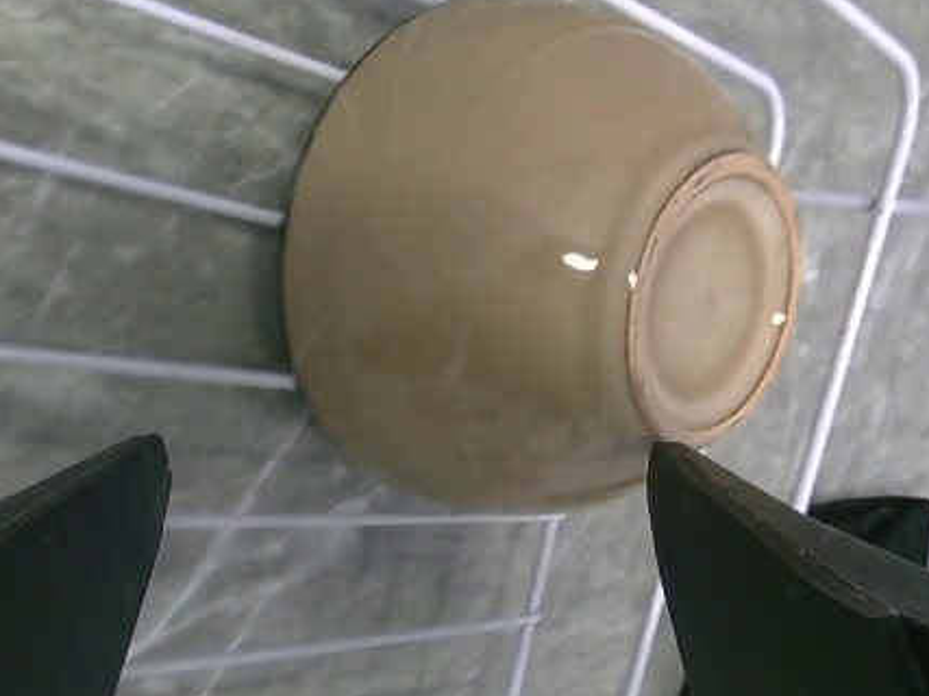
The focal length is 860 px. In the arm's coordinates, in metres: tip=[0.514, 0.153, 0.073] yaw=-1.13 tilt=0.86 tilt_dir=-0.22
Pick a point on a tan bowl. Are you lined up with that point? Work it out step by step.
Tan bowl: at (525, 251)
Where the gripper would land if lowered straight down: (346, 429)
Offset right in the picture ~ 0.016 m
Offset up in the picture ~ 0.037 m
Picture right, in the arm's axes = (cos(yaw), sin(yaw)) = (cos(-1.13), sin(-1.13)) = (0.427, -0.904)
Picture up, in the arm's axes = (-sin(yaw), cos(yaw)) = (0.904, 0.427)
Move = offset right * picture right + offset up * picture up = 0.016 * (0.427, -0.904) + 0.037 * (0.904, 0.427) = (0.040, 0.001) m
Target = tip + move = (0.514, 0.153) + (0.040, 0.001) = (0.554, 0.154) m
Length of the move = sqrt(0.040**2 + 0.001**2) = 0.040 m
Lined up (within 0.02 m)? 0.040 >= 0.02, so no
